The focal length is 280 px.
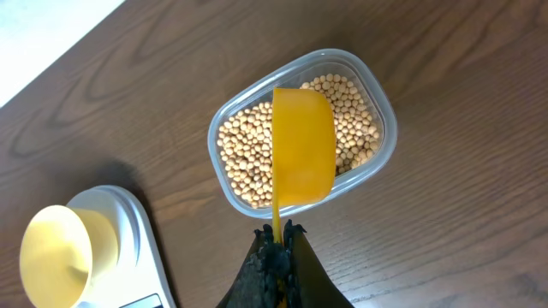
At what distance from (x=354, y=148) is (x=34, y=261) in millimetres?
394

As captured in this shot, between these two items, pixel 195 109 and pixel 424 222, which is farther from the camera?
pixel 195 109

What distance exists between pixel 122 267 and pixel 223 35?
1.034 feet

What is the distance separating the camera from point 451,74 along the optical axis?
0.870 ft

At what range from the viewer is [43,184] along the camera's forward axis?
0.455 meters

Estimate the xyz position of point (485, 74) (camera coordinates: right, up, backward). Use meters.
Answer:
(0.199, 0.072, -0.255)

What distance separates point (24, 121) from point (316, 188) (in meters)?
0.594

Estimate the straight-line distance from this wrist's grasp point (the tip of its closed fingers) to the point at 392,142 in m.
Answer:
0.155

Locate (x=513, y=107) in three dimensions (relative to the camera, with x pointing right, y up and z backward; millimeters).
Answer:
(215, 40, -244)

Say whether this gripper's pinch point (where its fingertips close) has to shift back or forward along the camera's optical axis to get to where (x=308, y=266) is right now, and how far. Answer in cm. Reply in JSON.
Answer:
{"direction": "back", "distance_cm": 2.5}

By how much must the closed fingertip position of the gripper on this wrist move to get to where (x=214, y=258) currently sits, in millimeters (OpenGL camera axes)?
(-68, -92, -236)

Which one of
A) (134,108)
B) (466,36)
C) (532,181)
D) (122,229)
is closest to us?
(532,181)

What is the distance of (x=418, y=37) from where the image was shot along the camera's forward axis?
28.0 centimetres

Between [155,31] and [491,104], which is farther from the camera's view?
[155,31]

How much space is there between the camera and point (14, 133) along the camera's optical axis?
497 mm

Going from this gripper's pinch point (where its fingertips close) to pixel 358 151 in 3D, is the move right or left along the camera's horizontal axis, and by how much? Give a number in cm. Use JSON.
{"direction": "right", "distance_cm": 7.8}

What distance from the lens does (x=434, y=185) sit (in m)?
0.259

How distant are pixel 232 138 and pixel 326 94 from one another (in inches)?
3.85

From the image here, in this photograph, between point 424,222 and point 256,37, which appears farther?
point 256,37

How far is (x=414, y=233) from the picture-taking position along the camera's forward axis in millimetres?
260

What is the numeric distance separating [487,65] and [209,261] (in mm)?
356

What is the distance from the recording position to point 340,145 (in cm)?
25.3

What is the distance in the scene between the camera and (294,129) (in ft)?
0.406

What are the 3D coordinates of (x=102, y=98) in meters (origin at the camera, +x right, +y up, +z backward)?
(-0.262, 0.083, -0.427)

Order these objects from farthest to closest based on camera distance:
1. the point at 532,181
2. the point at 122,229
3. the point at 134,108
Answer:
the point at 134,108
the point at 122,229
the point at 532,181

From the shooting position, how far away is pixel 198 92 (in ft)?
1.198

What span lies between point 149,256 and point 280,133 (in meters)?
0.296
